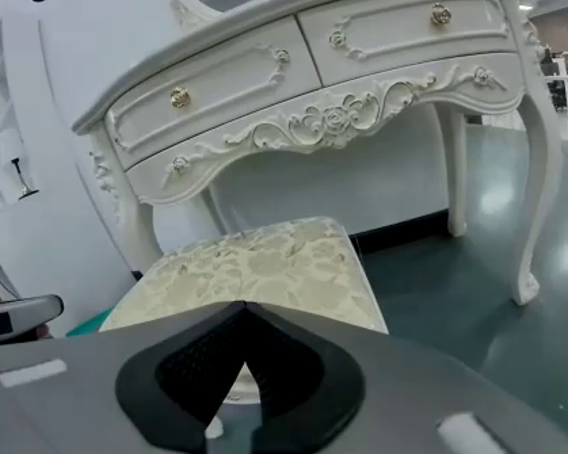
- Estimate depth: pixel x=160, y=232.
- Estimated at 87.5 centimeters.
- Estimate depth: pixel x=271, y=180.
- Estimated at 72.1 centimeters.
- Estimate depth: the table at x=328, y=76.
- Estimated at 24.1 centimeters.
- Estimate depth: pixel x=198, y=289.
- Estimated at 23.3 centimeters.
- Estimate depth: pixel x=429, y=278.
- Estimated at 62.3 centimeters.
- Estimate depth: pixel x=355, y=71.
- Estimated at 23.3 centimeters.
